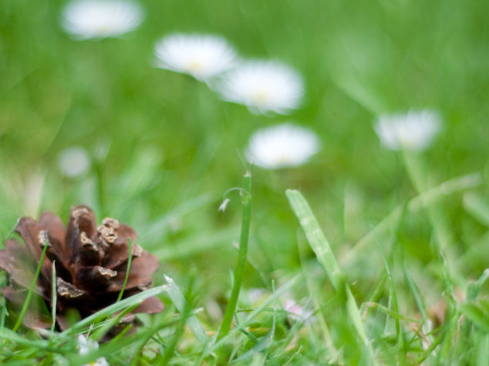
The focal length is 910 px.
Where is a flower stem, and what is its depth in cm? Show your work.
Pixel: (239, 259)
Opposite edges: (224, 336), (248, 172)
Apparent size = √((248 − 224)² + (336 − 172)²) = 166 px
Physical size ≈ 4.3 cm
Distance = focal length × physical size ÷ apparent size = 910 × 4.3 ÷ 166 = 23.6 cm
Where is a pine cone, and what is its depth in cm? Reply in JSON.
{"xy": [75, 266], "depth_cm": 23.8}
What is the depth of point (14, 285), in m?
0.233
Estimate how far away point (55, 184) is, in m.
0.318
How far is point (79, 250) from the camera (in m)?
0.238
